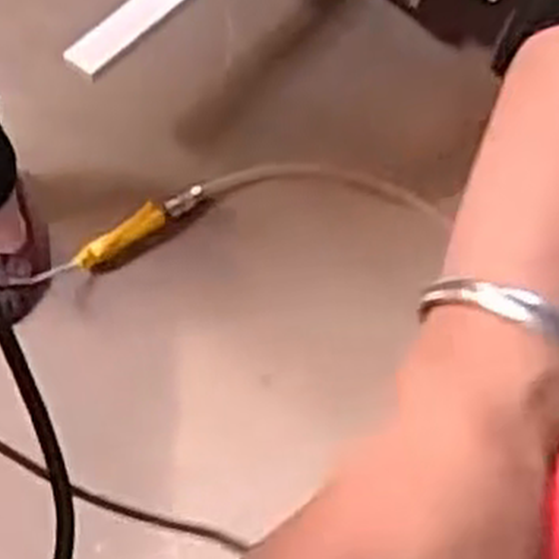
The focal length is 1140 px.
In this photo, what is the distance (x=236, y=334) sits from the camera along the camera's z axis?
143.7cm

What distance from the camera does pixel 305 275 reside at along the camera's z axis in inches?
59.28

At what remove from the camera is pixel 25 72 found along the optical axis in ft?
5.528

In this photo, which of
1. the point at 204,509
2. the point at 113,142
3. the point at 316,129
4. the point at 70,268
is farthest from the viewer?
the point at 113,142

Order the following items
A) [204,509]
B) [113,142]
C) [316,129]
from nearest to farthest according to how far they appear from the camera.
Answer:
[204,509], [316,129], [113,142]

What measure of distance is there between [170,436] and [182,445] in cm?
1.8

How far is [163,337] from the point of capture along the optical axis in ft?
4.609

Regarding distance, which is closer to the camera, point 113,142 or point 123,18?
point 123,18

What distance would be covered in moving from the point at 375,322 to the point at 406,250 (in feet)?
0.416

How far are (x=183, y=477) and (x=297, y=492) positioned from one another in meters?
0.133

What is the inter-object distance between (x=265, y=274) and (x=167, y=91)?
0.426 metres

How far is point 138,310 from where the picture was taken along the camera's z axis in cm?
141.6

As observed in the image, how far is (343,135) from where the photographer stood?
1.600m

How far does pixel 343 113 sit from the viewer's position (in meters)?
1.609

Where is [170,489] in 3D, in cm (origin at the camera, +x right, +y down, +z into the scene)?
(-12.4, 23.9, 127.9)

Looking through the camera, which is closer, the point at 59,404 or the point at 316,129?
the point at 59,404

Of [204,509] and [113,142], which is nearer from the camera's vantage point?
[204,509]

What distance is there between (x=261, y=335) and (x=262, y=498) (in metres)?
0.235

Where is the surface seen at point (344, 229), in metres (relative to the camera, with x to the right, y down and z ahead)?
(0.088, -0.067, 1.550)

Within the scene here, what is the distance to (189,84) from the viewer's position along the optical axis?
1.790 metres

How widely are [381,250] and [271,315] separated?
0.615 feet

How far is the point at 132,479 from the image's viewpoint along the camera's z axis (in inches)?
50.34

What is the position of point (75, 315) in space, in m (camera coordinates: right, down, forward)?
(-0.253, 0.045, 1.406)
